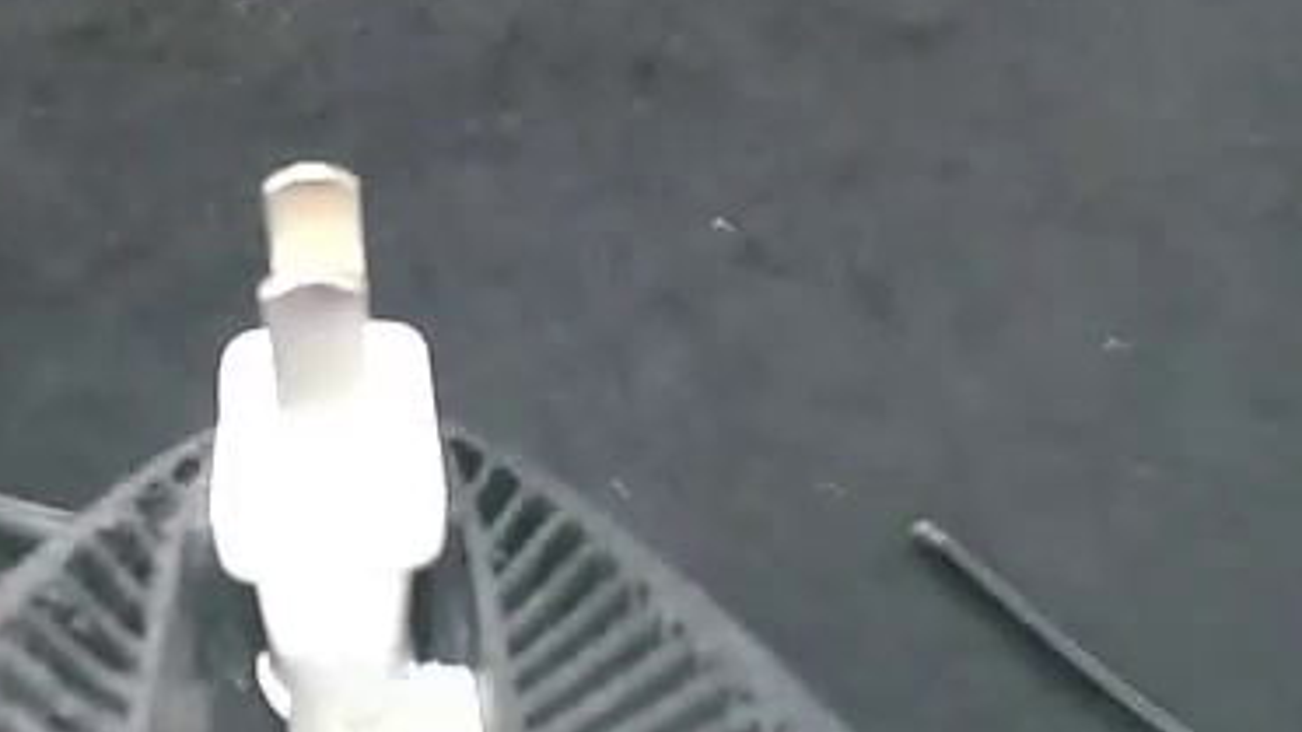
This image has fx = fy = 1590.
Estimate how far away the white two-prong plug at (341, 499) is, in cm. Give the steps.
Real size ≈ 1.7 cm
Edge pixels: (210, 518), (445, 485)
Apparent size = √((445 - 210)² + (518 - 485)²) = 237 px
Distance = focal length · real size / apparent size = 1590 · 1.7 / 237 = 11.4 cm
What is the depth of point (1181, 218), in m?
0.233
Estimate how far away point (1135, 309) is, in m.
0.229
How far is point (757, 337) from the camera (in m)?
0.223
